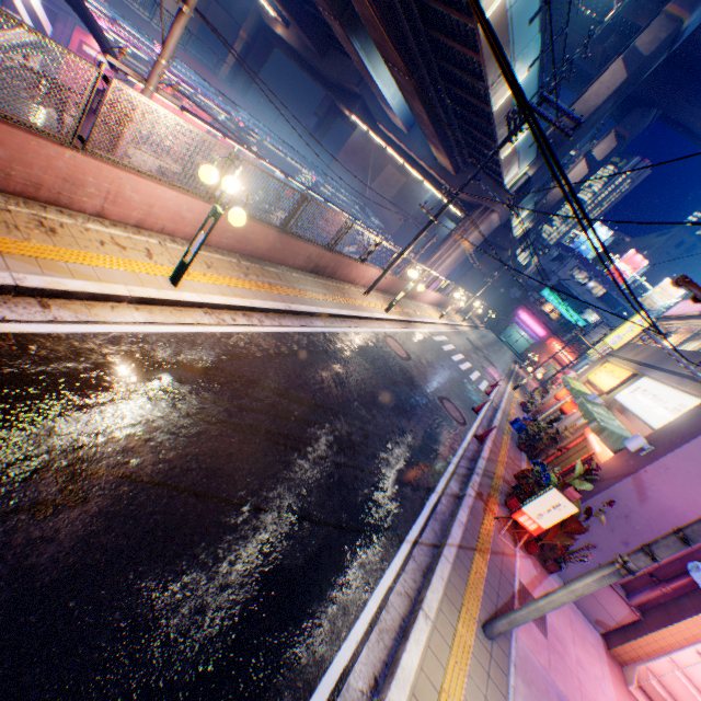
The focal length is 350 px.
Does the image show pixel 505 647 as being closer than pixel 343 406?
Yes

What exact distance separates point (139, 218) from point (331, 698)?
7876mm

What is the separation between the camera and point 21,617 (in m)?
2.60

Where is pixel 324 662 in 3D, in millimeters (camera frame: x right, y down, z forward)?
(-281, 3400, 3824)

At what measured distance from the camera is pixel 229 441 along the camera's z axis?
16.6ft

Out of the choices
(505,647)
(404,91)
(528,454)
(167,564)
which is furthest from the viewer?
(404,91)

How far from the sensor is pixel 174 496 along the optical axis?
398cm

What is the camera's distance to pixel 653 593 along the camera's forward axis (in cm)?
767

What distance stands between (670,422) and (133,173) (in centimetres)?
1306

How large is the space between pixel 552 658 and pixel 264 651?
581 cm

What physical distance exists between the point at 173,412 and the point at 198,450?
65 cm

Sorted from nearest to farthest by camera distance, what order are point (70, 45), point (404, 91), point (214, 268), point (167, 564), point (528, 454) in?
1. point (167, 564)
2. point (214, 268)
3. point (528, 454)
4. point (404, 91)
5. point (70, 45)

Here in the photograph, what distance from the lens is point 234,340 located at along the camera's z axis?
22.6 feet

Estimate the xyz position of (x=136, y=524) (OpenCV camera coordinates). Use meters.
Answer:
(-2.16, 1.75, 3.53)

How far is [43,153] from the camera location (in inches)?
199

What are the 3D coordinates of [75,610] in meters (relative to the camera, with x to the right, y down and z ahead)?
(-2.21, 2.09, 2.81)

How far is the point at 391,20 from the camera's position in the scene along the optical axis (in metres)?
13.4

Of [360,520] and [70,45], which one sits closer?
[360,520]

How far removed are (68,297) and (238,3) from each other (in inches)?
2189

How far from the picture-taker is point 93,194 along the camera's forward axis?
19.3ft

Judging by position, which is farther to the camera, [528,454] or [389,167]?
[389,167]

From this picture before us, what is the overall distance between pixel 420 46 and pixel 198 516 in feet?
63.3

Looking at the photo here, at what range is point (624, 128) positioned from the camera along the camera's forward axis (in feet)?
108
